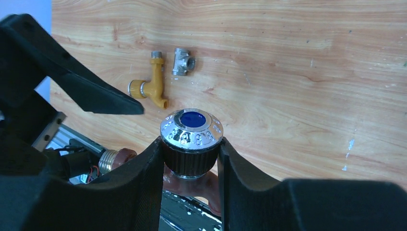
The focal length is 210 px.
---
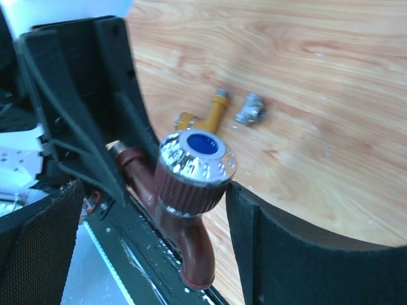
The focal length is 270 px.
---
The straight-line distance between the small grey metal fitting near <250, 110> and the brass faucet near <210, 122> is 7.2 centimetres.
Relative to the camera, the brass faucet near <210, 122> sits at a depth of 44.4 centimetres.
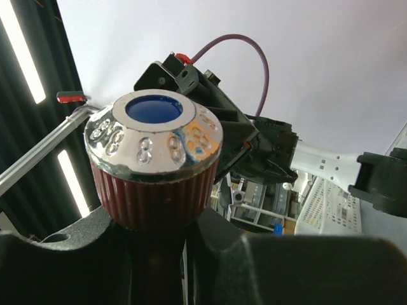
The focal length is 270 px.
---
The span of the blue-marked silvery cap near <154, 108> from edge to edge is 3.6 centimetres.
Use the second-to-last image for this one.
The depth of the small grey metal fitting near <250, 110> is 39.3 centimetres.
